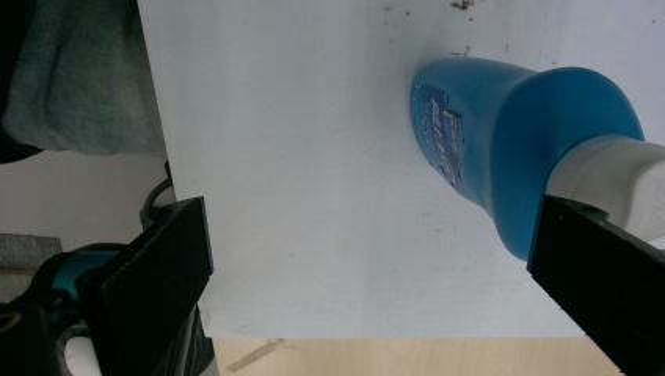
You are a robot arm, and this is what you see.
Find a bottle. Give the pixel, then the depth in cm. (Use "N/A" if it's out of view.)
502,133, 12.8 cm

